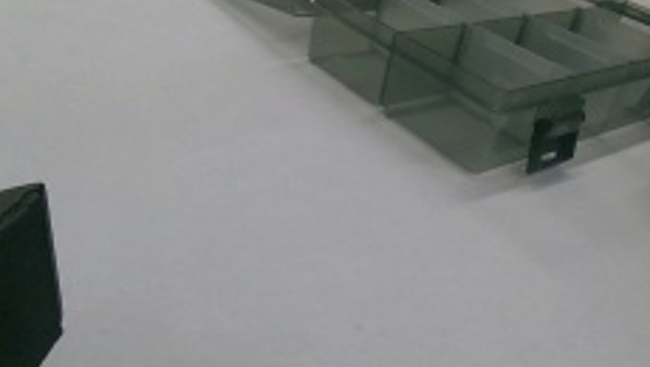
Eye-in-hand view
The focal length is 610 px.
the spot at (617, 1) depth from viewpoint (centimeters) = 38.0
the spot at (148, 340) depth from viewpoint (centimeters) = 16.7
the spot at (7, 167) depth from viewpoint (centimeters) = 22.0
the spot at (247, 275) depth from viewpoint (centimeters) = 19.5
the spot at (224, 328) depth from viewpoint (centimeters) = 17.5
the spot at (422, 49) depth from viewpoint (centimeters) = 26.8
